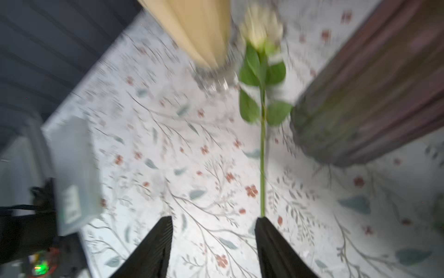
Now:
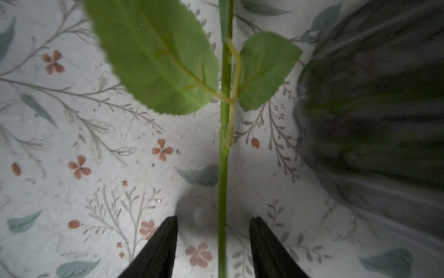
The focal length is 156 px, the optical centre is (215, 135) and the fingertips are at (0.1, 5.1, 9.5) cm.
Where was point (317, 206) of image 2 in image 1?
[308, 170]
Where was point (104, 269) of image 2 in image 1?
[208, 194]
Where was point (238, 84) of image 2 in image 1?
[267, 117]
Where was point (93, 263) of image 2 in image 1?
[204, 191]
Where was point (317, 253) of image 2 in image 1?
[312, 195]
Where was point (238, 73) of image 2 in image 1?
[266, 112]
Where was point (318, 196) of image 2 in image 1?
[308, 165]
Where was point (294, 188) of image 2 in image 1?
[295, 161]
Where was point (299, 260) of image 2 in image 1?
[302, 198]
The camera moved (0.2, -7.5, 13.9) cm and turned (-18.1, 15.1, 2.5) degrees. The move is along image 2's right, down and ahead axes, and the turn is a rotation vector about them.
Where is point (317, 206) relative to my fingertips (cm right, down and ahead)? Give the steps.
Same point in image 1: (308, 170)
Lens distortion: small
Without the rotation = (308, 170) rotated by (18.1, -15.1, -2.5) degrees = (258, 116)
Parallax in y = 116 - 206 = -90 px
Pixels from centre = 116 - 135 = -19 px
Depth = (focal length * move down - pixels from centre * move ahead) / parallax = (156 * (-7.5) - (-19) * 13.9) / (-90) = (-1170 - (-264.1)) / (-90) = -905.9 / (-90) = 10.1 cm
Right of the camera: about 6.6 cm
Down from the camera: about 4.3 cm
Offset = (right, down, depth) - fingertips = (6.6, 4.3, 10.1) - (0.1, 5.1, 9.5) = (6.5, -0.8, 0.6) cm
If I closed now, would that point be between the fingertips? no
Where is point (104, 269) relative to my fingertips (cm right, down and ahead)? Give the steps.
Same point in image 1: (208, 194)
Lens distortion: small
Without the rotation = (208, 194) rotated by (18.1, -15.1, -2.5) degrees = (168, 144)
Parallax in y = 144 - 269 = -125 px
Pixels from centre = 144 - 135 = 9 px
Depth = (focal length * move down - pixels from centre * move ahead) / parallax = (156 * (-7.5) - 9 * 13.9) / (-125) = (-1170 - 125.1) / (-125) = -1295.1 / (-125) = 10.4 cm
Right of the camera: about -7.4 cm
Down from the camera: about 8.3 cm
Offset = (right, down, depth) - fingertips = (-7.4, 8.3, 10.4) - (0.1, 5.1, 9.5) = (-7.5, 3.2, 0.9) cm
If I closed now, would that point be between the fingertips? no
